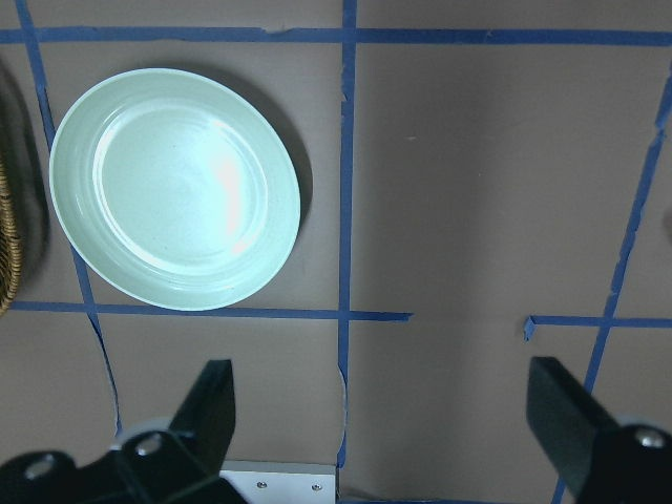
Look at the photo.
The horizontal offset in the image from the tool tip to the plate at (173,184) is 0.16 m left.
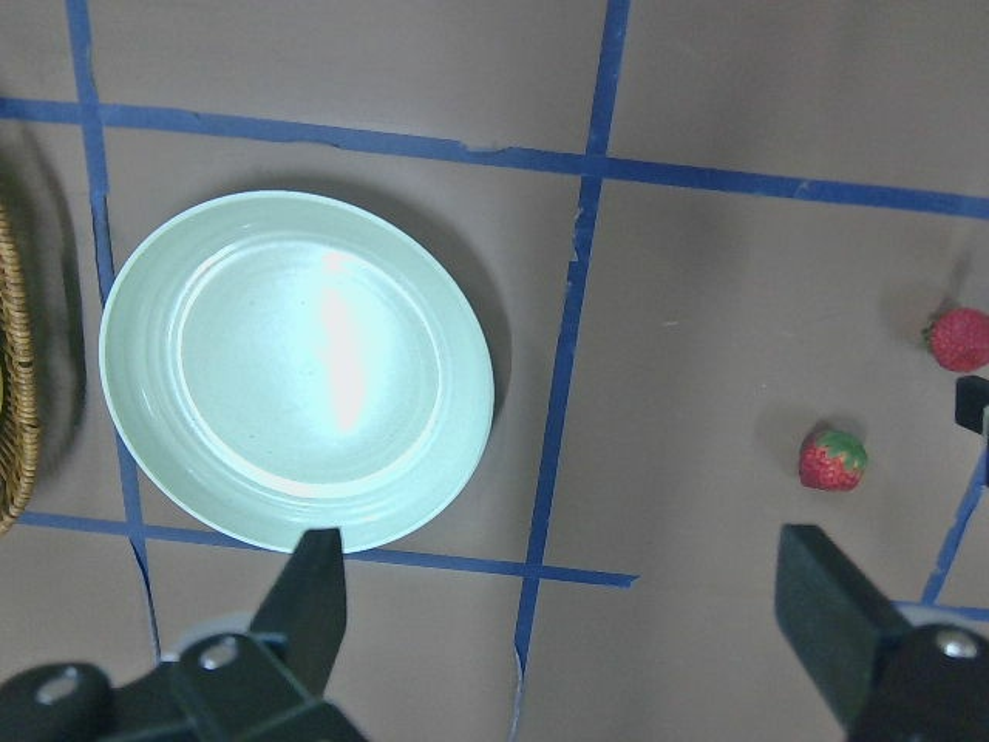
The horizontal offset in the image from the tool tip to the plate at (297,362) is 0.13 m left.
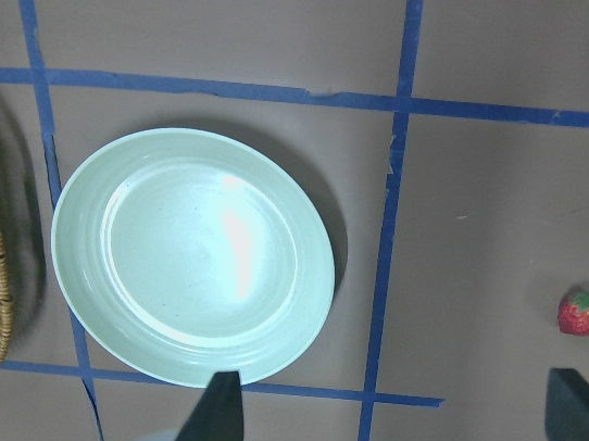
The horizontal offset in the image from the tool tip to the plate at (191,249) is 0.14 m left.
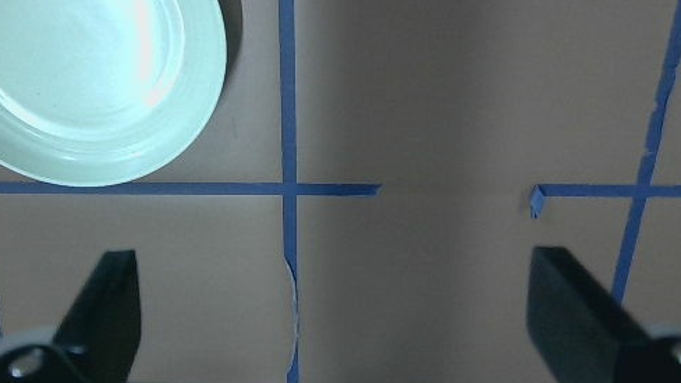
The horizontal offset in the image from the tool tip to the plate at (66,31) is 0.15 m left.
